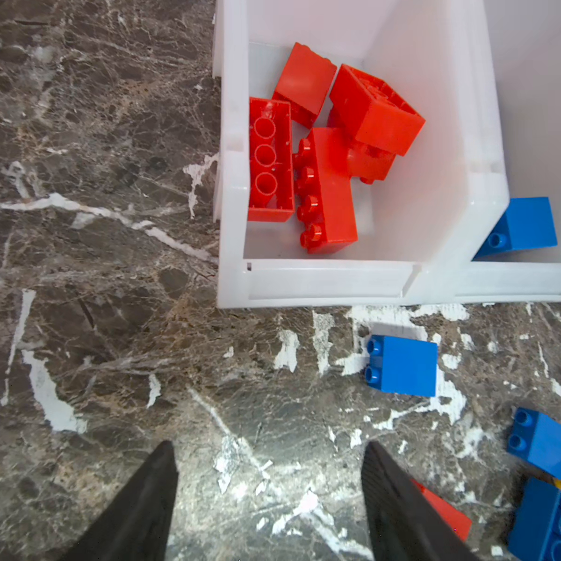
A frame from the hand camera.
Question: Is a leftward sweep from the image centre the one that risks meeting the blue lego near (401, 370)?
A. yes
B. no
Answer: B.

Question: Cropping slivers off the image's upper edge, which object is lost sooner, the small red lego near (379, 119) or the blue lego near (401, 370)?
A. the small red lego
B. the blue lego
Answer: A.

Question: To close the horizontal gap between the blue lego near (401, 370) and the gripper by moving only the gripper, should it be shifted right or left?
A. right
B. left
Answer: A.

